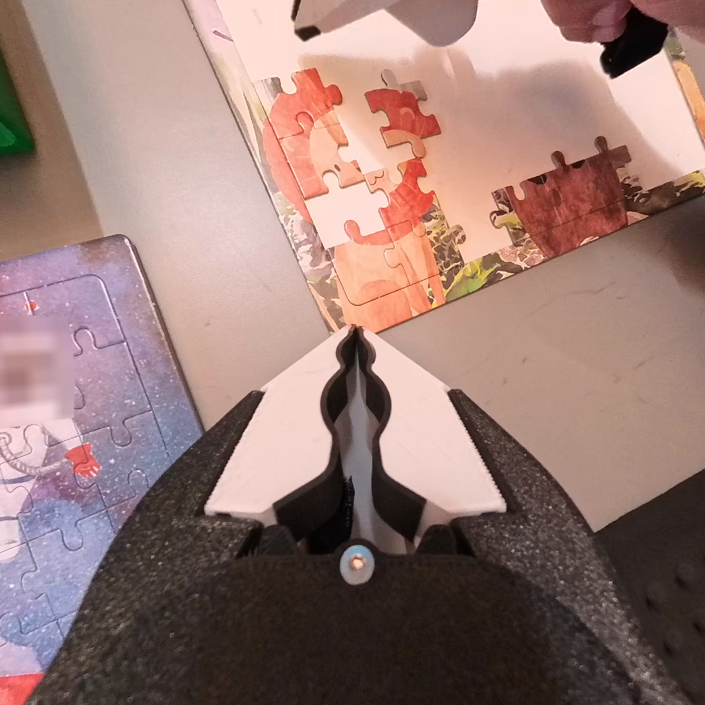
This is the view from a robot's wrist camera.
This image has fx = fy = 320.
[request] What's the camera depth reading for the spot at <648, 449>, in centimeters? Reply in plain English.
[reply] The camera is separated from the spot at <648, 449> by 17.9 centimeters.
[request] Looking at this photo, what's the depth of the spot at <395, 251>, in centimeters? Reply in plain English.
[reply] Seen from the camera, the spot at <395, 251> lies at a depth of 16.5 centimeters.
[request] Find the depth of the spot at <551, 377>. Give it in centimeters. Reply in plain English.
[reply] Seen from the camera, the spot at <551, 377> lies at a depth of 17.3 centimeters.
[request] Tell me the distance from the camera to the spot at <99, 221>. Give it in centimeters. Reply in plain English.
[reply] The camera sees the spot at <99, 221> at a depth of 14.3 centimeters.
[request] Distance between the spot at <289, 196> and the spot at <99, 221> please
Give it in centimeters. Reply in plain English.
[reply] The distance separating the spot at <289, 196> and the spot at <99, 221> is roughly 8.3 centimeters.
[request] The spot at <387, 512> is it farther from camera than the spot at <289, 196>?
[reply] nope
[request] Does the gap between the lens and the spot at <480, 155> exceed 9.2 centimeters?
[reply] yep
